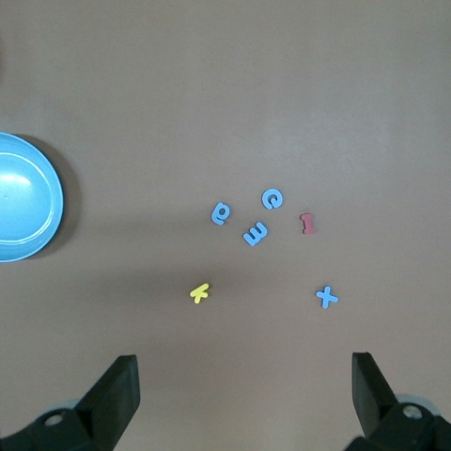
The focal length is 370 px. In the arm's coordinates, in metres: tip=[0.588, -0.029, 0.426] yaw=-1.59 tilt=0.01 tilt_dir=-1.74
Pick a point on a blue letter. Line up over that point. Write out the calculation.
Blue letter: at (254, 235)
Spot straight below the gripper: (257, 233)
Offset right in the image ≈ -0.005 m
Offset up in the image ≈ -0.003 m
Image right, in the arm's axes = (cos(yaw), sin(yaw)) = (cos(-1.59), sin(-1.59)) = (-0.019, -1.000)
Image up, in the arm's axes = (-sin(yaw), cos(yaw)) = (1.000, -0.019)
Move = offset right × image right + offset up × image up = -0.005 × (-0.019, -1.000) + (-0.003) × (1.000, -0.019) = (-0.003, 0.005) m
Target = tip + move = (0.588, -0.029) + (-0.003, 0.005) = (0.585, -0.024) m
Distance to move = √((-0.003)² + 0.005²) = 0.006 m
Lined up to begin with (within 0.02 m)? 0.006 < 0.02, so yes
